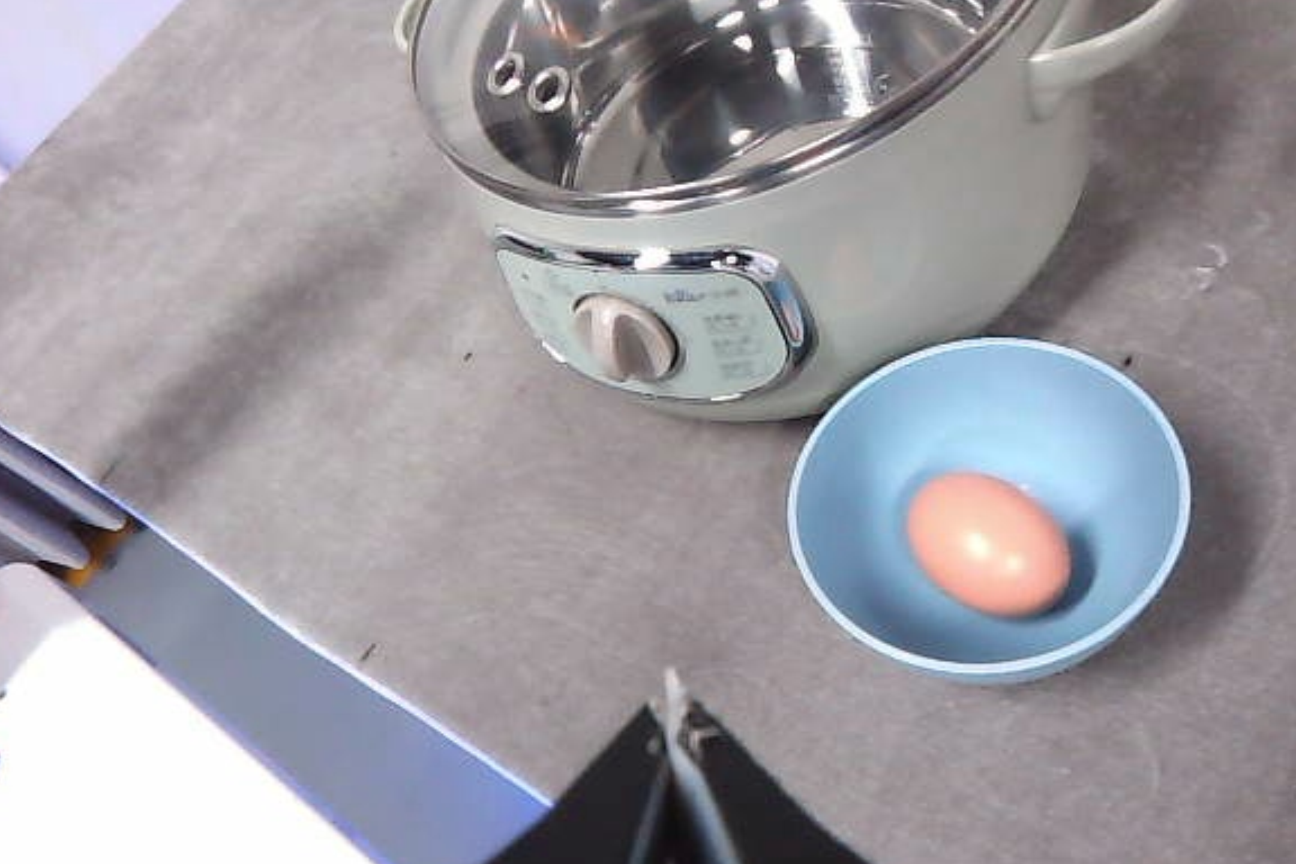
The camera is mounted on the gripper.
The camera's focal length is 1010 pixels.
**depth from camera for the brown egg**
33 centimeters

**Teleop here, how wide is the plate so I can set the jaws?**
12 centimeters

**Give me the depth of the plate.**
36 centimeters

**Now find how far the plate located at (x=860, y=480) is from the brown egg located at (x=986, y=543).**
5 centimeters

